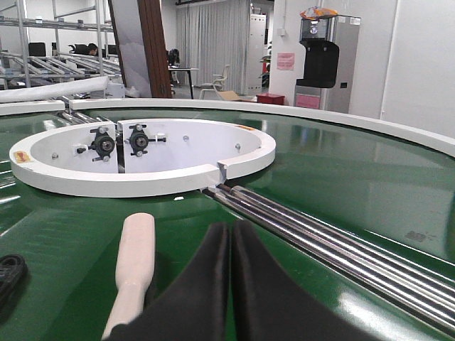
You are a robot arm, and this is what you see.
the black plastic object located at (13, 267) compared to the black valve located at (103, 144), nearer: the black plastic object
